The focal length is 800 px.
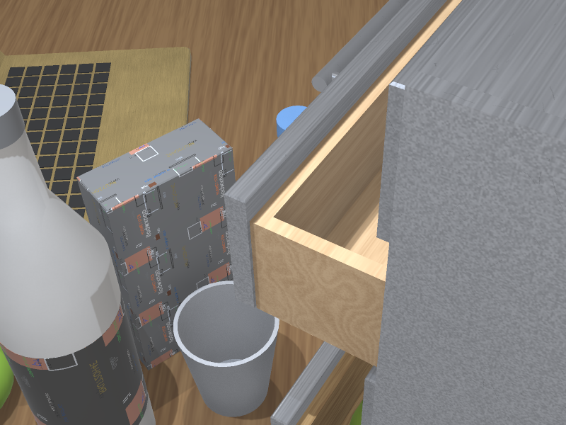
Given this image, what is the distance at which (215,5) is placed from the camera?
39.07 inches

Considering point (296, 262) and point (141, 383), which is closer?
point (296, 262)

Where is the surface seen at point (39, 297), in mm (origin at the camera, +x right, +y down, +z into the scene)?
(-128, 44, 423)

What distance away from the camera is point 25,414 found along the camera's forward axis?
0.599 metres

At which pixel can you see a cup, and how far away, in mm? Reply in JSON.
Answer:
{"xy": [226, 341], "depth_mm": 611}

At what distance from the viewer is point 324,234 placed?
0.447 meters

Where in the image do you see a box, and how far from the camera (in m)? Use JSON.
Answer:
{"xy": [163, 227], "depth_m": 0.539}

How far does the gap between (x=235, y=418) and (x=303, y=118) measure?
10.87 inches

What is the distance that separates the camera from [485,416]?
344 millimetres

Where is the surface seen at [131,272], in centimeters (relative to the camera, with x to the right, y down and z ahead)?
(-10.2, 4.0, 54.4)

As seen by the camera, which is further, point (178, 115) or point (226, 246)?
point (178, 115)

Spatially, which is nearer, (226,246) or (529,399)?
(529,399)

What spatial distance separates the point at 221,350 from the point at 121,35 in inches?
18.96

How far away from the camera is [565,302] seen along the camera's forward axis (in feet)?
0.904

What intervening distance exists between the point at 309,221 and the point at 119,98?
48.2 cm

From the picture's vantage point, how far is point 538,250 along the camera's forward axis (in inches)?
10.51

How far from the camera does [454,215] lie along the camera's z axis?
27.8 cm

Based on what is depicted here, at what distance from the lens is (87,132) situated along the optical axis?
80.6cm

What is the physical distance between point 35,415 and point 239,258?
21.1 cm
